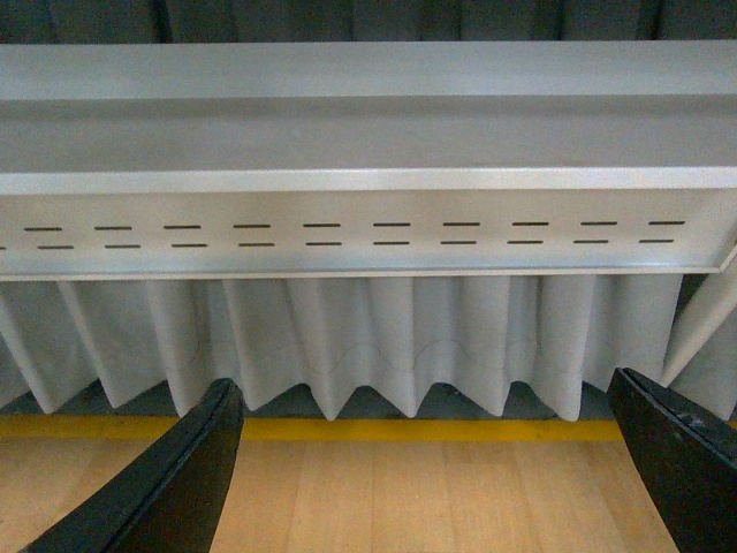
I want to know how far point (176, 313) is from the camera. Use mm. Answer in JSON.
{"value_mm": 718}
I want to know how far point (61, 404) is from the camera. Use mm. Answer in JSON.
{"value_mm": 750}
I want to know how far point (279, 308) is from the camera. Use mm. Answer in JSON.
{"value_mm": 752}
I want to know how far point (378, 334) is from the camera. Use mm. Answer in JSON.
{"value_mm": 760}
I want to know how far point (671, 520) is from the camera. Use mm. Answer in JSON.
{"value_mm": 82}
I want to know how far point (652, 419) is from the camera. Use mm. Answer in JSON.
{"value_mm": 85}
